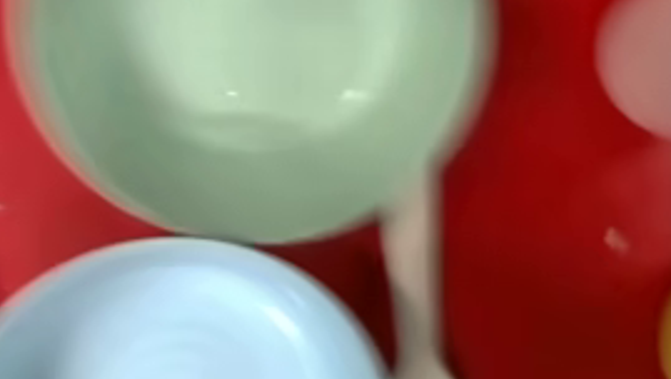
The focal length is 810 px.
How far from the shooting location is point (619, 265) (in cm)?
28.8

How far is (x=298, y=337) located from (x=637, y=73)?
5.45 inches

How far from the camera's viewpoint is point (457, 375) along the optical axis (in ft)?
0.916

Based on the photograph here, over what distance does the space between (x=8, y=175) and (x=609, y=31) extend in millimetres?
204

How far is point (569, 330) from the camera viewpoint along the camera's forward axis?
0.937 ft

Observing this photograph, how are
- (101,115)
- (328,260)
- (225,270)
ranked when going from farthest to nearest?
(328,260)
(225,270)
(101,115)

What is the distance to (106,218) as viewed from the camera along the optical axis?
259mm

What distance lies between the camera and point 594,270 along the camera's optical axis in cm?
28.6

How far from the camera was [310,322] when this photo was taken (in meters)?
0.254

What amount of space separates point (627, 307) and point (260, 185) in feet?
0.464

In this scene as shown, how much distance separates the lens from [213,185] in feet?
0.784

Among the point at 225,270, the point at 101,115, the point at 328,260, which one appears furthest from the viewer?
the point at 328,260

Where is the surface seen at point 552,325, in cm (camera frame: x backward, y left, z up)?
(-28.4, -7.6, -4.7)

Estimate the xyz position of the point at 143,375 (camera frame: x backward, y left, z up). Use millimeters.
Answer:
(-254, 58, -56)

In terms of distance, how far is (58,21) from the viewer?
21.7 centimetres

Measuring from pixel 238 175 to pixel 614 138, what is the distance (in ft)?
0.449

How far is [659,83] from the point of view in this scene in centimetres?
24.5

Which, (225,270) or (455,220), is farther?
(455,220)

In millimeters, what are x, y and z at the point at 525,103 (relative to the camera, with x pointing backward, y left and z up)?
(-280, -67, 30)

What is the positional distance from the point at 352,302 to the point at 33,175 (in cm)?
10.9

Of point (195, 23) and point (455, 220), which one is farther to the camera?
point (455, 220)

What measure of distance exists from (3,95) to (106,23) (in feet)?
0.139
